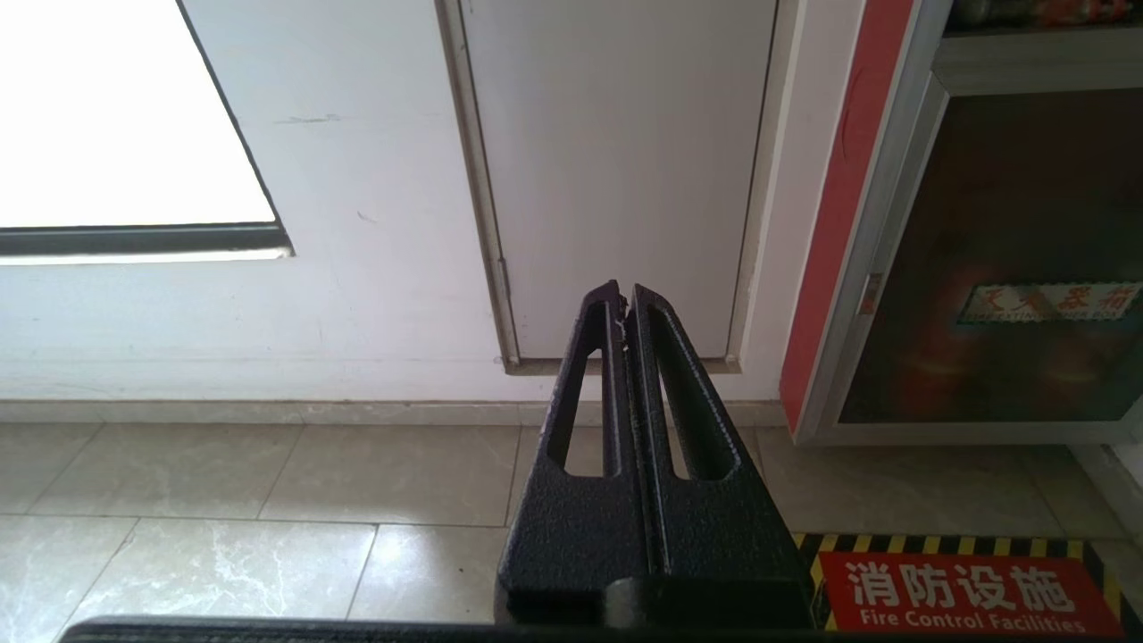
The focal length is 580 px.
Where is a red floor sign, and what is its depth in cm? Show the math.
Pixel: (898, 592)
Edges: (826, 590), (1102, 598)
Size in the image = √((1102 - 826)² + (598 - 590)²) = 276 px
Physical size ≈ 50.5 cm
Depth = focal length · physical size / size in the image = 580 · 50.5 / 276 = 106.1 cm
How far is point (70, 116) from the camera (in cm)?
113.6
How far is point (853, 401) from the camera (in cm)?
115.1
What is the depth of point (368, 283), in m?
1.264
